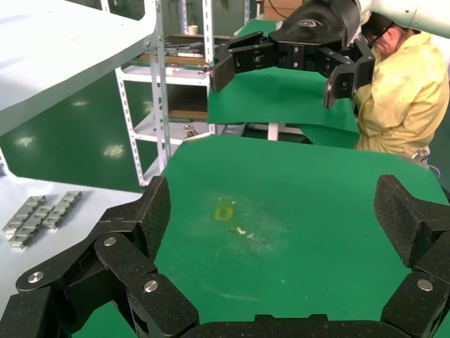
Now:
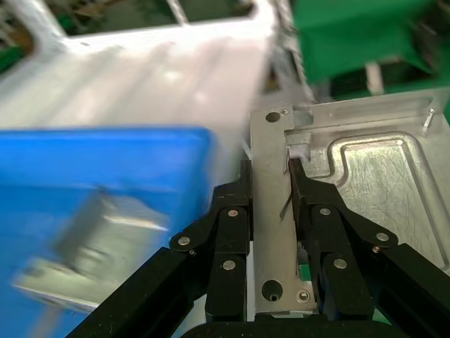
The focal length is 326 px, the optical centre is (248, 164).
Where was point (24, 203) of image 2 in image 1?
out of view
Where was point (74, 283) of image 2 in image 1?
out of view
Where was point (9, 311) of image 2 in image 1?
out of view
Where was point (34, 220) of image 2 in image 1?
out of view
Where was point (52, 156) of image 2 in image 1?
out of view
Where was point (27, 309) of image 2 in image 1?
out of view
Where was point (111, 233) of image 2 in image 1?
out of view
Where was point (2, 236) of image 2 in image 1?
out of view
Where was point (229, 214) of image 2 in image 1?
on the gripper
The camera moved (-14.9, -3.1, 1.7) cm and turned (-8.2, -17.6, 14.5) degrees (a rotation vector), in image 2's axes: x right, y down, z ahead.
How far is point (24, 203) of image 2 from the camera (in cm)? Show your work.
Same point in image 1: out of view, so can't triangulate
Depth by eye ≈ 40.8 cm
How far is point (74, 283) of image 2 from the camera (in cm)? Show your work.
Same point in image 1: out of view, so can't triangulate
Depth by eye ≈ 29.0 cm
